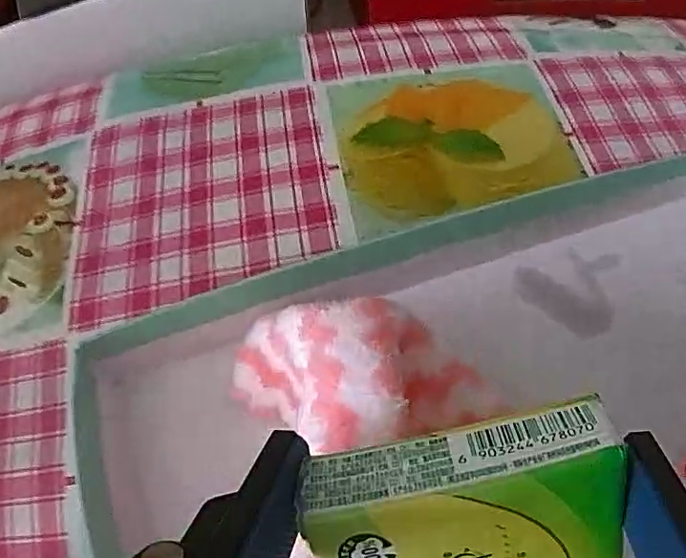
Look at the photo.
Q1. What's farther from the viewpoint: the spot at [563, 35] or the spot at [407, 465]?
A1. the spot at [563, 35]

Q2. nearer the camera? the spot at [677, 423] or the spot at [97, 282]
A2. the spot at [677, 423]

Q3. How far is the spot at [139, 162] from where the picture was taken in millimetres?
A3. 282 mm

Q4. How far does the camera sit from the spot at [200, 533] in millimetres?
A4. 82 mm

